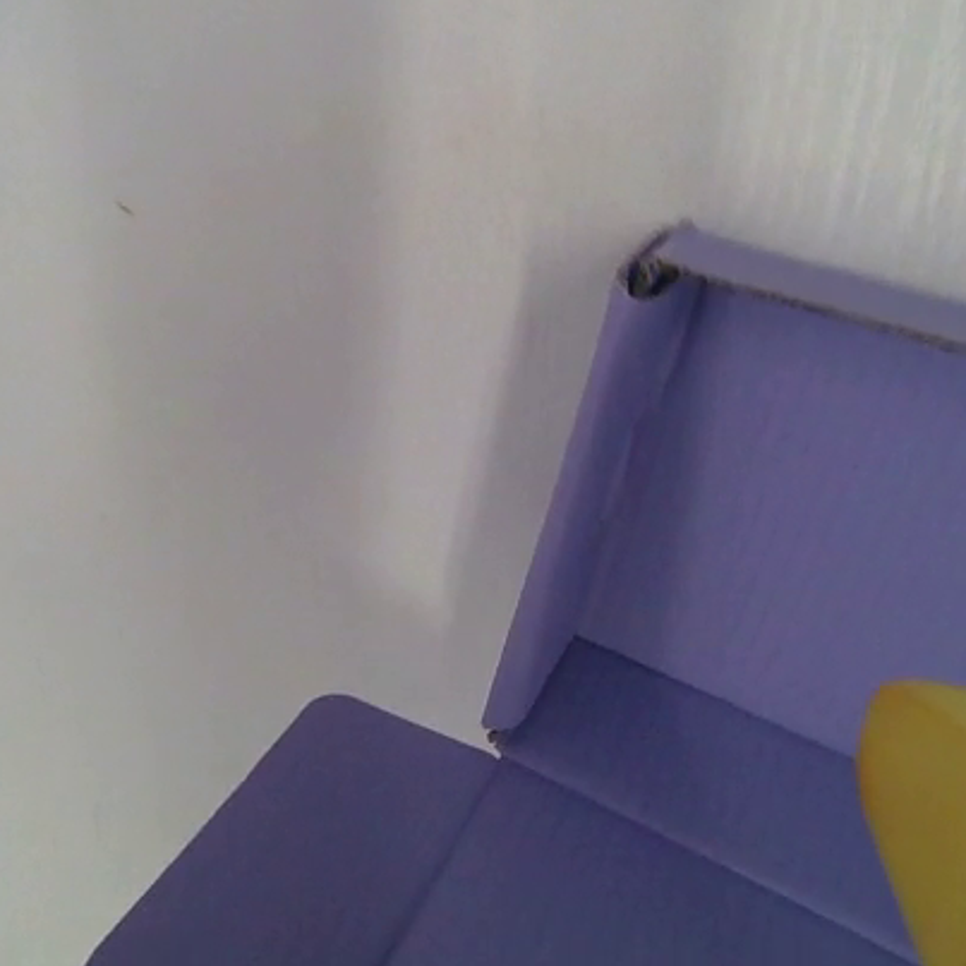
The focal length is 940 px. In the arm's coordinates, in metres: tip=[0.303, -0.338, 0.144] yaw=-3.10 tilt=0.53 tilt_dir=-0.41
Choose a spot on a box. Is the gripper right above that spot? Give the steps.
Box: pixel (794, 542)
Where the gripper would land: (642, 442)
Offset right in the image ≈ 0.030 m
Offset up in the image ≈ -0.019 m
Image right, in the arm's axes = (cos(yaw), sin(yaw)) = (cos(-3.10), sin(-3.10)) = (-0.999, -0.042)
Image up, in the arm's axes = (-sin(yaw), cos(yaw)) = (0.042, -0.999)
Move = offset right · image right + offset up · image up = 0.030 · (-0.999, -0.042) + (-0.019) · (0.042, -0.999) = (-0.031, 0.018) m
Goal = tip + move = (0.303, -0.338) + (-0.031, 0.018) = (0.272, -0.320) m
Distance to move = √((-0.031)² + 0.018²) = 0.036 m
Lined up (within 0.02 m)? 0.036 ≥ 0.02, so no
